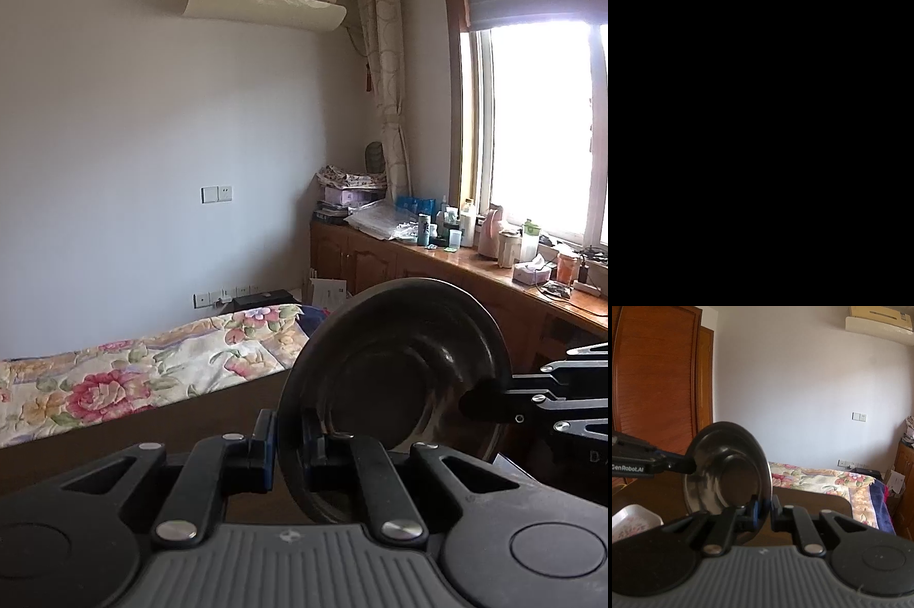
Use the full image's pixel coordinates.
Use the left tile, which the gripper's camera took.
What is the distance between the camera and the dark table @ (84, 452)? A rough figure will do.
Close to 33cm.
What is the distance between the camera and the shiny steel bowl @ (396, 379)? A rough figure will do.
Close to 19cm.
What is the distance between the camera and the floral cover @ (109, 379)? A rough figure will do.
Close to 104cm.
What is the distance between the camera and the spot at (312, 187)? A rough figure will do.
Close to 220cm.
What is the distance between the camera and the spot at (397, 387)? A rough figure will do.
Close to 19cm.
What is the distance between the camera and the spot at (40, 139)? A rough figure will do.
Close to 138cm.
